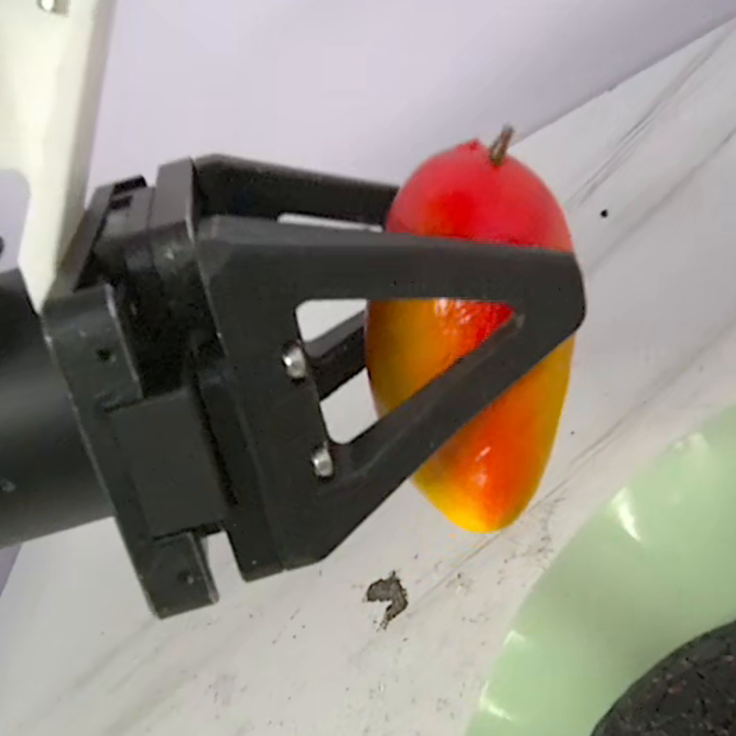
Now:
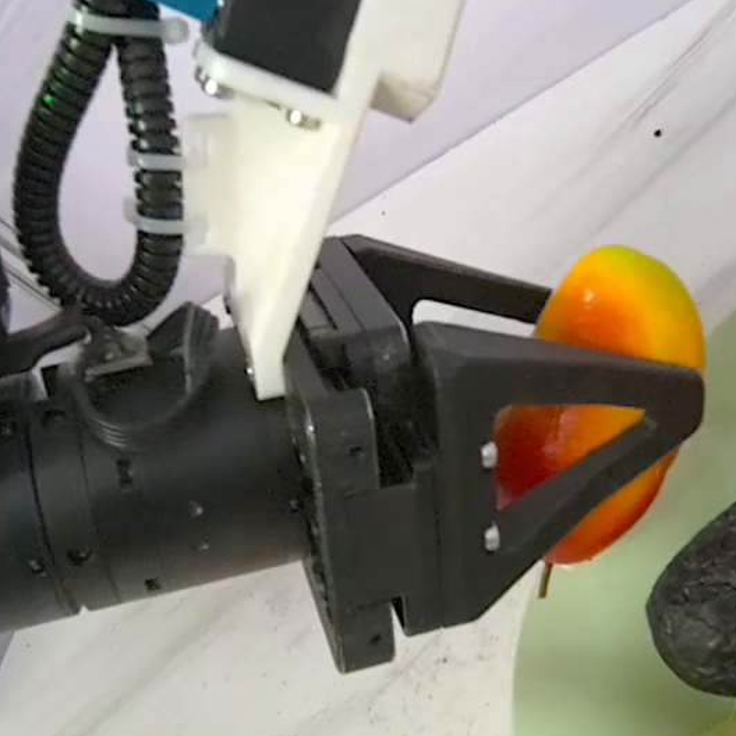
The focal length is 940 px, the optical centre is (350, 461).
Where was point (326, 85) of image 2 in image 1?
moved
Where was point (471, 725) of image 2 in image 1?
out of view
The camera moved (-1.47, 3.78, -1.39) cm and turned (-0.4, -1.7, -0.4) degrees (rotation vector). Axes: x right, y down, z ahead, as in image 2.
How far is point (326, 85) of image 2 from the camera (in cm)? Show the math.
In image 1: it moved, so can't triangulate
Estimated depth ≈ 18.3 cm
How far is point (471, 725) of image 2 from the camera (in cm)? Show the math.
In image 1: out of view, so can't triangulate
Estimated depth ≈ 37.8 cm
